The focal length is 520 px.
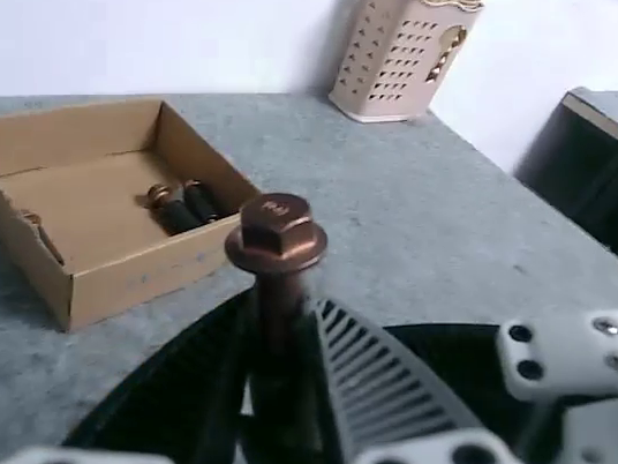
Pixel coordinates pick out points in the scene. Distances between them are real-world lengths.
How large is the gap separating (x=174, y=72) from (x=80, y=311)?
0.35 meters

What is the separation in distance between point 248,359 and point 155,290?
0.26 metres

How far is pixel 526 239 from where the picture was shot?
0.61m

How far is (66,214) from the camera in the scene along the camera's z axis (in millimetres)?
403

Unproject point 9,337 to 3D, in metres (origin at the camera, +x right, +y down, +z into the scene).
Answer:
(-0.180, 0.064, 0.310)

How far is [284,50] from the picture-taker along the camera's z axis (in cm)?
64.3

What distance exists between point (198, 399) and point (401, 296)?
15.22 inches

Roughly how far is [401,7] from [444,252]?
0.985 feet

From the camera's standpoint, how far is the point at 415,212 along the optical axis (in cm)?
57.6

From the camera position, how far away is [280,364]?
122 mm

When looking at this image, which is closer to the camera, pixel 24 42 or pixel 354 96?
pixel 24 42

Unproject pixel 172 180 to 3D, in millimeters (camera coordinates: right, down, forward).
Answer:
(-126, -47, 474)

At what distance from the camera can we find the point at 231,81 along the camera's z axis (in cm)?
63.3

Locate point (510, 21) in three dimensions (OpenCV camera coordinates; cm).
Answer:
(31.9, -33.4, 83.6)

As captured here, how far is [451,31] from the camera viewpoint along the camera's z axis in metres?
0.69

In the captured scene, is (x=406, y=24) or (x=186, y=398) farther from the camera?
(x=406, y=24)

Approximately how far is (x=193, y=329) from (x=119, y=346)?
0.789 feet

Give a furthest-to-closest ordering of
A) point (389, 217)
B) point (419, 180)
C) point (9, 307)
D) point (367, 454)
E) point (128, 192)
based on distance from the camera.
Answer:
point (419, 180) > point (389, 217) > point (128, 192) > point (9, 307) > point (367, 454)

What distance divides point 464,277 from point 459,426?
1.480 feet

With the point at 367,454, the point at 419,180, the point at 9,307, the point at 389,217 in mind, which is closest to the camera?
the point at 367,454

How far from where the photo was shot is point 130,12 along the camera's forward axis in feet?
1.69

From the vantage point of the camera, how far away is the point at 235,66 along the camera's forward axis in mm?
621

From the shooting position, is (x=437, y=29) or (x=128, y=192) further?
(x=437, y=29)
